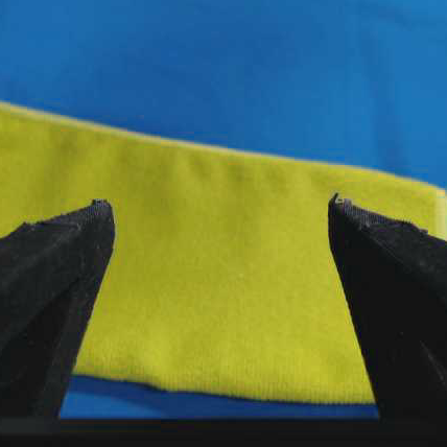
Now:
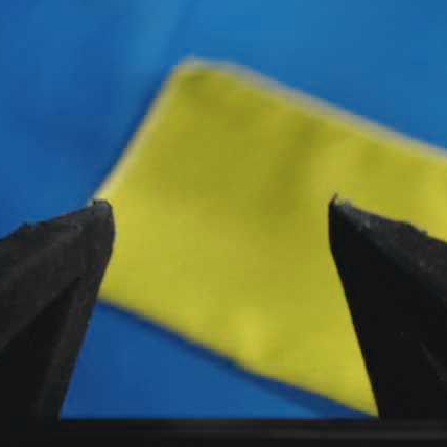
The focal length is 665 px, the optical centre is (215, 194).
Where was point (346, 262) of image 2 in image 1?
on the gripper
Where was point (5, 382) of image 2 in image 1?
on the gripper
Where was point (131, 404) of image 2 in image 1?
out of view
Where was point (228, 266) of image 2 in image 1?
hidden
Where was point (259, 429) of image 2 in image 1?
on the gripper
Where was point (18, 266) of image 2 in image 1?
on the gripper
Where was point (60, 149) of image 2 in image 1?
out of view
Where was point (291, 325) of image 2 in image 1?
hidden
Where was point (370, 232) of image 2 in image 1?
on the gripper
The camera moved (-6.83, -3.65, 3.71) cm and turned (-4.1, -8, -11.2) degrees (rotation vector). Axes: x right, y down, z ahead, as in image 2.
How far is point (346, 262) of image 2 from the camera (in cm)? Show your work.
Same point in image 1: it moves with the camera, so can't triangulate
Depth: about 14.9 cm
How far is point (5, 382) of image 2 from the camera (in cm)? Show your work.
Same point in image 1: it moves with the camera, so can't triangulate
Depth: about 12.7 cm
